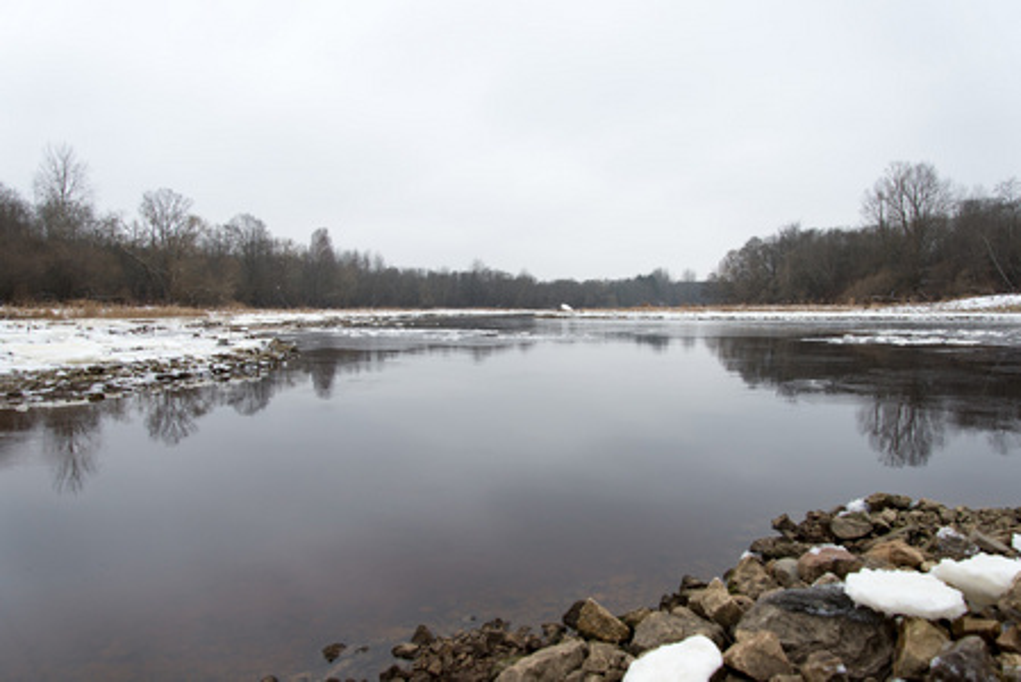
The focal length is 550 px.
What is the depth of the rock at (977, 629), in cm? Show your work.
Opposite edges: (951, 625), (1000, 632)
Real size: about 24.0 cm
Apparent size = sqrt((1000 - 951)^2 + (632 - 625)^2) = 49 px
Depth = focal length * real size / apparent size = 550 * 24.0 / 49 = 269.4 cm
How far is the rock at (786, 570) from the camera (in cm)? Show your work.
Opposite edges: (767, 569), (798, 569)
Real size: about 21.2 cm
Apparent size = 798 - 767 = 31 px
Depth = focal length * real size / apparent size = 550 * 21.2 / 31 = 376.1 cm
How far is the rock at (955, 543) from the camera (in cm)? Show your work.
Opposite edges: (931, 547), (978, 547)
Real size: about 32.9 cm
Apparent size = 978 - 931 = 47 px
Depth = focal length * real size / apparent size = 550 * 32.9 / 47 = 385.0 cm
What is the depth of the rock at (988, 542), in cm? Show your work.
Opposite edges: (968, 531), (1014, 553)
Real size: about 34.3 cm
Apparent size = sqrt((1014 - 968)^2 + (553 - 531)^2) = 51 px
Depth = focal length * real size / apparent size = 550 * 34.3 / 51 = 369.9 cm
